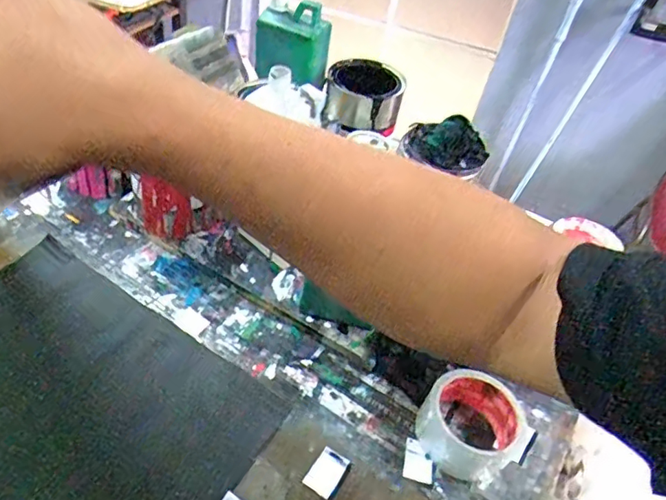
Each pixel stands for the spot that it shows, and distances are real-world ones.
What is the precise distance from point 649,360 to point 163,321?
0.47 m

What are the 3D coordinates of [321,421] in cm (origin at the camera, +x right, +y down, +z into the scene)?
(-1.2, 17.2, 53.7)

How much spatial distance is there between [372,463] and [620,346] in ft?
1.01

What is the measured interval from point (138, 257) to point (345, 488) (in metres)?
0.36

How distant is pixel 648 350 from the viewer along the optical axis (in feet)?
0.87

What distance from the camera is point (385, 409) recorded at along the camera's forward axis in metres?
0.56

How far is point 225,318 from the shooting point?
608 millimetres

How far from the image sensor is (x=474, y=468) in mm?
529

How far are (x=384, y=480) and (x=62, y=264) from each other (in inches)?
16.94

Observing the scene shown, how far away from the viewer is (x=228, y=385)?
55.2 cm

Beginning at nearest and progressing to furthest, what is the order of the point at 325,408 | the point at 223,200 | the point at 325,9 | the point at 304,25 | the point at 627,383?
the point at 223,200
the point at 627,383
the point at 325,408
the point at 304,25
the point at 325,9

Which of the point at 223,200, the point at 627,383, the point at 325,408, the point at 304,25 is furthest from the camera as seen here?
the point at 304,25

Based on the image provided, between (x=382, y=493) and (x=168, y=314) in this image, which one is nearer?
(x=382, y=493)

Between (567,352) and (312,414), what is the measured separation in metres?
0.32

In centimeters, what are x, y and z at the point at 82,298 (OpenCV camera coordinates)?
(-28.6, 5.5, 59.2)

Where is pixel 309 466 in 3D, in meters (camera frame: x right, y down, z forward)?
(-0.022, 0.203, 0.502)

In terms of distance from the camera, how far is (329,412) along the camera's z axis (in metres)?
0.55

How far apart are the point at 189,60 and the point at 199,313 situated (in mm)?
374

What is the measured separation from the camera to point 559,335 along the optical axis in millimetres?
275

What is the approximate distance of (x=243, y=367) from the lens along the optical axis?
1.861ft

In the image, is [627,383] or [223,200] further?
[627,383]

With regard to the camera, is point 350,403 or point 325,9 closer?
point 350,403

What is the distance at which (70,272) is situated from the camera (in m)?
0.61
